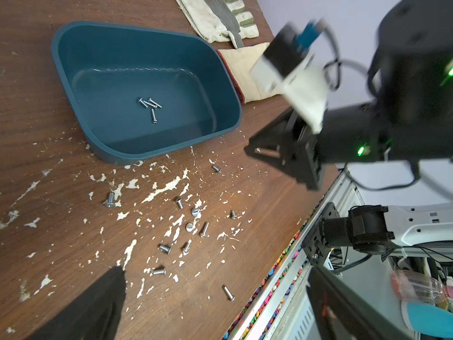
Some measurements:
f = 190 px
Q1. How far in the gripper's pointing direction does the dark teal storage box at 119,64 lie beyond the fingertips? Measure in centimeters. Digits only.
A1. 26.0

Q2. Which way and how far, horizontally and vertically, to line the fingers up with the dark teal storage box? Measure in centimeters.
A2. left: 14.4 / up: 8.9

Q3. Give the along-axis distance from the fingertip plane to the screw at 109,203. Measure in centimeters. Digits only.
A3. 12.9

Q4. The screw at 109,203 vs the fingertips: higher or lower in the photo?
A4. higher

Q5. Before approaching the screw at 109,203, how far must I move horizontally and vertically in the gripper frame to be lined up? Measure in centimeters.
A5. left: 13.0 / down: 5.5

